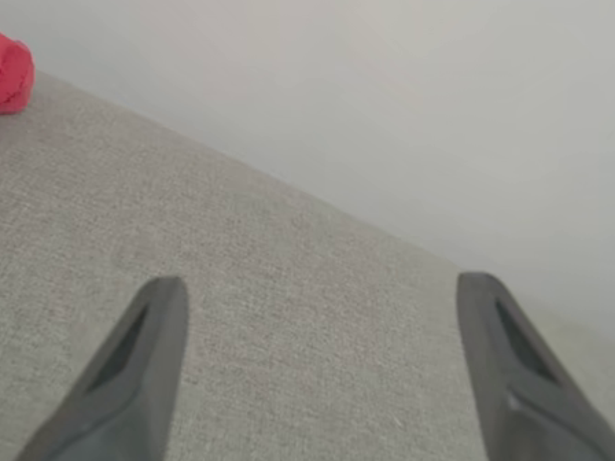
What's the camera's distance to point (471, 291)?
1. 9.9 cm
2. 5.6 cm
1
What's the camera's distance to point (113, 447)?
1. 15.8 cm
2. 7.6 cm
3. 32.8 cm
2
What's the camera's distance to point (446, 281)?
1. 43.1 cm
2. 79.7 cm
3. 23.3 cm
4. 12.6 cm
1
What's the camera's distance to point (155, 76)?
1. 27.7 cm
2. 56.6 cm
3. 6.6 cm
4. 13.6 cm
2
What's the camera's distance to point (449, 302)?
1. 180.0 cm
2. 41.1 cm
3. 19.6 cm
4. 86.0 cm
2
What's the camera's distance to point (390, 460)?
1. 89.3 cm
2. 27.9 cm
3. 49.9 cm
2
